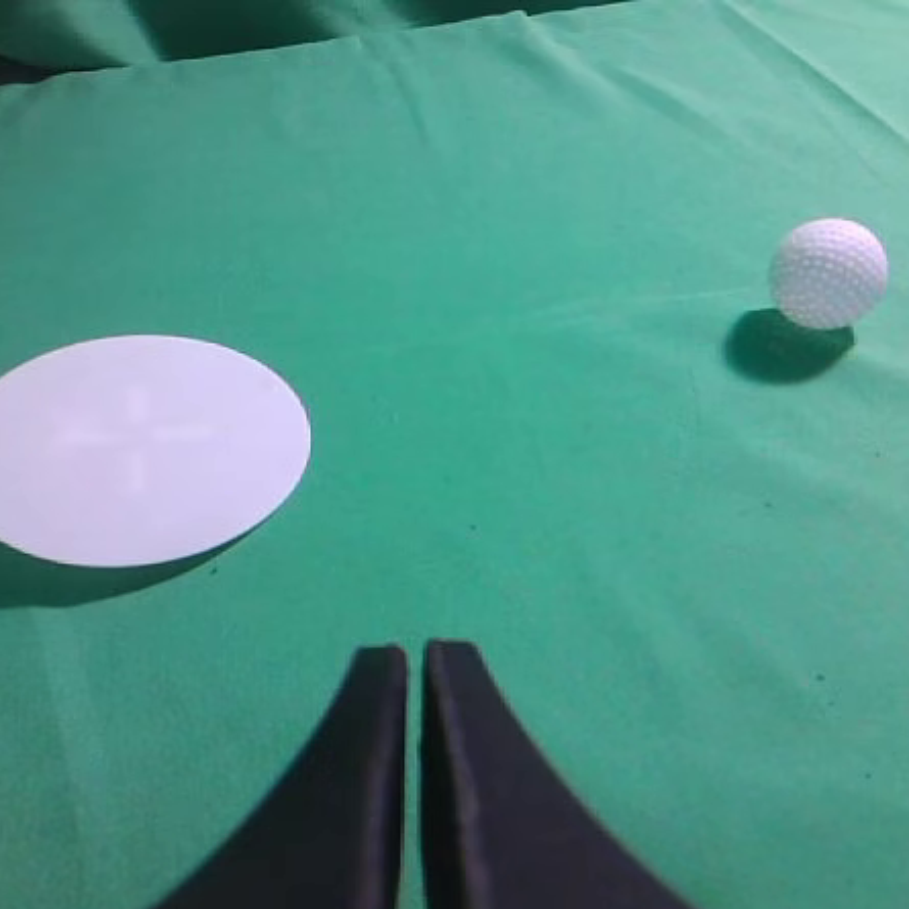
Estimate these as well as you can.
(1) Would tapping the ball from the right move it closer to the middle of the image?
1: yes 2: no
Solution: 1
(2) From the wrist camera's view, on which side of the gripper, left or right, could another object sit without sharing the ball's side?
1: left 2: right
Solution: 1
(3) After turning this image 90 degrees to the right, is the flat white round plate at (127, 446) in the bottom or top half?
1: top 2: bottom
Solution: 1
